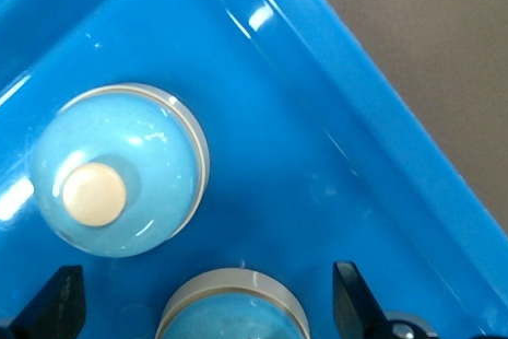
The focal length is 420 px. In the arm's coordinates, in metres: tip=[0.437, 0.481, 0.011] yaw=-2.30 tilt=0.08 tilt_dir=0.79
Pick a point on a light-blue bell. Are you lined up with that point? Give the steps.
Light-blue bell: pixel (232, 334)
Going straight down, the gripper lands at: (212, 256)
Gap right in the image ≈ 0.011 m
Gap up in the image ≈ -0.014 m
Image right, in the arm's axes = (cos(yaw), sin(yaw)) = (cos(-2.30), sin(-2.30)) = (-0.666, -0.746)
Image up, in the arm's axes = (-sin(yaw), cos(yaw)) = (0.746, -0.666)
Move = gap right · image right + gap up · image up = 0.011 · (-0.666, -0.746) + (-0.014) · (0.746, -0.666) = (-0.018, 0.001) m
New position = tip + move = (0.437, 0.481) + (-0.018, 0.001) = (0.419, 0.482) m
Distance to move = √((-0.018)² + 0.001²) = 0.018 m
Lined up (within 0.02 m)? 0.018 < 0.02, so yes
